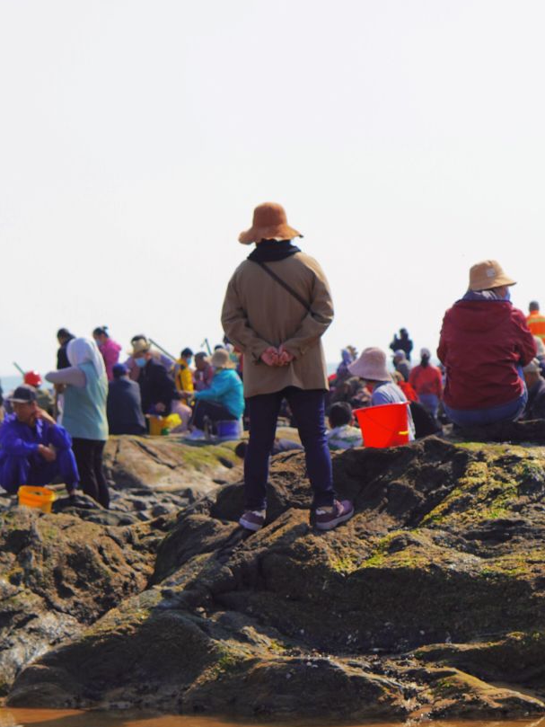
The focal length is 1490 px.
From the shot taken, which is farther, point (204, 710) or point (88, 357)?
point (88, 357)

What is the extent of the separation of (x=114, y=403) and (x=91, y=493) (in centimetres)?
656

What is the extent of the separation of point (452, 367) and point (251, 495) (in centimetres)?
211

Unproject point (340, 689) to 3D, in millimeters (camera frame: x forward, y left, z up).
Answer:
(7358, -340, -1628)

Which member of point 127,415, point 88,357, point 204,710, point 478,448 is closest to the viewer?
point 204,710

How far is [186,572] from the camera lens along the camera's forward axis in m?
8.80

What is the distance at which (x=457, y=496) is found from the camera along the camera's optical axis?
8985 millimetres

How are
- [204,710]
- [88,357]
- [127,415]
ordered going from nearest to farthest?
[204,710]
[88,357]
[127,415]

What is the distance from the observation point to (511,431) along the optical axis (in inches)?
414

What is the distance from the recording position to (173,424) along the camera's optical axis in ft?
75.0

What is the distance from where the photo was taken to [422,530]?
8.62m

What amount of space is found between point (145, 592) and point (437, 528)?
175 cm

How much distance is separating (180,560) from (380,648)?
6.53ft

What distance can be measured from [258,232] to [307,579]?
2059 millimetres

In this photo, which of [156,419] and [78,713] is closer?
[78,713]

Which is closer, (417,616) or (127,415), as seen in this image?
(417,616)

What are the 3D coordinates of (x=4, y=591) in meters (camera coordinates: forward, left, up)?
(9.20, 1.66, -1.41)

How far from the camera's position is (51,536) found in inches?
381

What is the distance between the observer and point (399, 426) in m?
10.2

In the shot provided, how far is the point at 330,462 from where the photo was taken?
9.08 m

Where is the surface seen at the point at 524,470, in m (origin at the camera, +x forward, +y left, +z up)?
(9.05, -1.54, -0.65)

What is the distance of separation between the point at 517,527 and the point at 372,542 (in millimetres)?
850

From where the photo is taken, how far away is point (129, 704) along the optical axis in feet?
25.9
